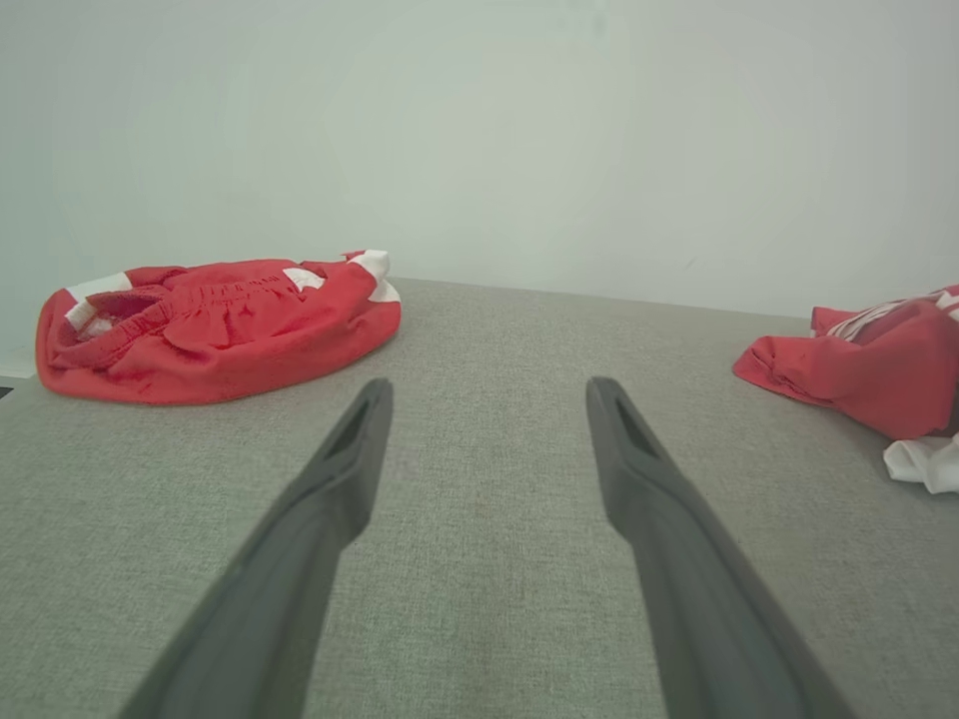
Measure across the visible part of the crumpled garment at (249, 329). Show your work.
Real size ~ 24.3 cm
Edge pixels: (35, 346), (399, 318)
Size in pixels = sqrt((399 - 35)**2 + (346 - 318)**2) = 365 px
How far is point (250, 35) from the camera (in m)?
0.509
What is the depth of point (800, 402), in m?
0.331
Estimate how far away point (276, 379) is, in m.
0.288
